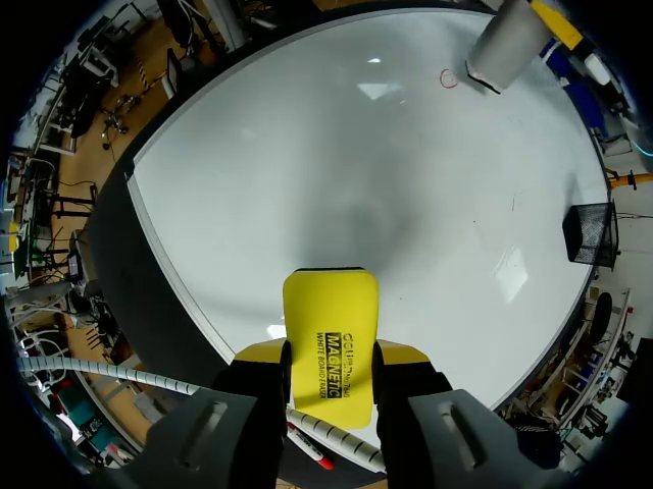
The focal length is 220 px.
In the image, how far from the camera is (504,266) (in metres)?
0.177

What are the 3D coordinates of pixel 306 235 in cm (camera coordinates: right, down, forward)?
(-2.0, -1.1, 17.3)

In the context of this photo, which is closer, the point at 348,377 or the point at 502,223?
the point at 348,377

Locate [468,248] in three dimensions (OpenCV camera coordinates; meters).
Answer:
(0.130, -0.001, 0.175)

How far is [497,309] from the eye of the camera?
0.590ft

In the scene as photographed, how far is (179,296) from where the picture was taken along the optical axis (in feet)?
0.574

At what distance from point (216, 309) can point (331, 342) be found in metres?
0.130

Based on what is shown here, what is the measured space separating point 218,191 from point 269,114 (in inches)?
3.37

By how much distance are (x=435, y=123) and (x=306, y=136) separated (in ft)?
0.414

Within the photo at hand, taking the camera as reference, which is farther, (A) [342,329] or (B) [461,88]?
(B) [461,88]

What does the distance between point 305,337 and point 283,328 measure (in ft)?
0.271

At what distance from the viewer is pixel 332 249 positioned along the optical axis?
174 mm

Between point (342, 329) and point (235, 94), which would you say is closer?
point (342, 329)

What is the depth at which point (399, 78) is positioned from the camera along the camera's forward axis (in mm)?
164

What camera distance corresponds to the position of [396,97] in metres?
0.166

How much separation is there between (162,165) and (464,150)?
0.318 meters

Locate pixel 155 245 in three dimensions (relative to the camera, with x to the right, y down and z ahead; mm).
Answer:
(-187, -5, 171)

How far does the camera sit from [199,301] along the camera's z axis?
6.91 inches

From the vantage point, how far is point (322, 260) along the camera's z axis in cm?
17.5

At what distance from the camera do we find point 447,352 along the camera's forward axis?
0.596ft

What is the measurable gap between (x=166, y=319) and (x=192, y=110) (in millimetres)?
233
